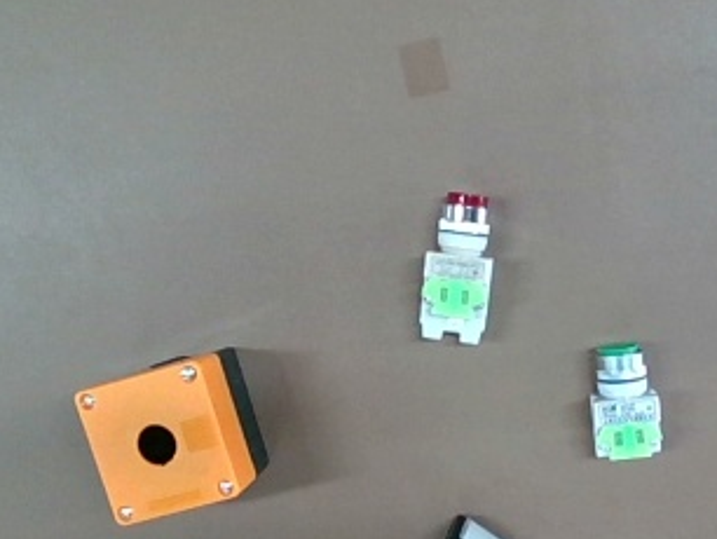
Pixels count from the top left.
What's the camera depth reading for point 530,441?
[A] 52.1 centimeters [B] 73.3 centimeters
A
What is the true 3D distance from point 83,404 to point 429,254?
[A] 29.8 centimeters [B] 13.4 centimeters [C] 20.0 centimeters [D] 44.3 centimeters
C
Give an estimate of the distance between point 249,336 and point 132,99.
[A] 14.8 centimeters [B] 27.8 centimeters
A
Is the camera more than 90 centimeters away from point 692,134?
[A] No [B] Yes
A
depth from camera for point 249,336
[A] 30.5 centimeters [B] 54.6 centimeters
B
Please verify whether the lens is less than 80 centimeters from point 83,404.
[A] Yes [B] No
A
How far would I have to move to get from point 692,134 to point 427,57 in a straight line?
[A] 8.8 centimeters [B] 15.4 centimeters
B
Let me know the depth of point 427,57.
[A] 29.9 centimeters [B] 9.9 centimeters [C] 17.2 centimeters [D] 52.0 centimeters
D
